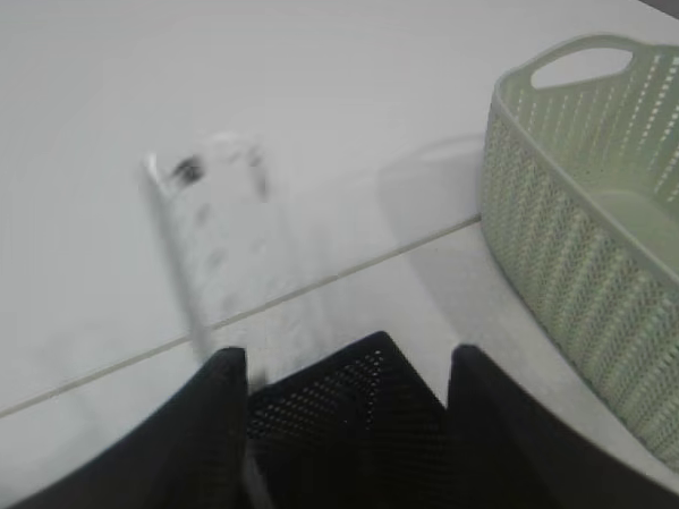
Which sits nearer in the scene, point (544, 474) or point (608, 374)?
point (544, 474)

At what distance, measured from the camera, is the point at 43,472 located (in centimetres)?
22.6

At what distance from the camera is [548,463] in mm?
76

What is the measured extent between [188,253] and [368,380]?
188 millimetres

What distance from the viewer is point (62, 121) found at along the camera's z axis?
0.388 meters

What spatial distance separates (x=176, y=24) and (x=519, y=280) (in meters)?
0.387

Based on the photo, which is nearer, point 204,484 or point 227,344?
point 204,484

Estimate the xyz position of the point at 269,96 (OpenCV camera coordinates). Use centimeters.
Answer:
(-5.4, -12.0, 42.3)

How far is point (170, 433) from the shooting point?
84mm

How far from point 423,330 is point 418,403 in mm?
143

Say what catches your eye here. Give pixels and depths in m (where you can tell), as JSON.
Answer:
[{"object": "pen holder", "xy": [350, 421]}, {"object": "ruler", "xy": [219, 251], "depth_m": 0.312}]

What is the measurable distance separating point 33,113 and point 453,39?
1.148ft

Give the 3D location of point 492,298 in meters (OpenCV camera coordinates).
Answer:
(0.081, 0.023, 0.298)

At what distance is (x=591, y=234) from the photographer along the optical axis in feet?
0.706

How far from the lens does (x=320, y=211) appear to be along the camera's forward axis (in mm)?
338

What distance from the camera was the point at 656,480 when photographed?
0.775ft

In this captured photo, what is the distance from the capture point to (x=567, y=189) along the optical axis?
0.222 meters

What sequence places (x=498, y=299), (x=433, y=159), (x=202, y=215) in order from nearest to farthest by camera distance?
(x=498, y=299) → (x=202, y=215) → (x=433, y=159)
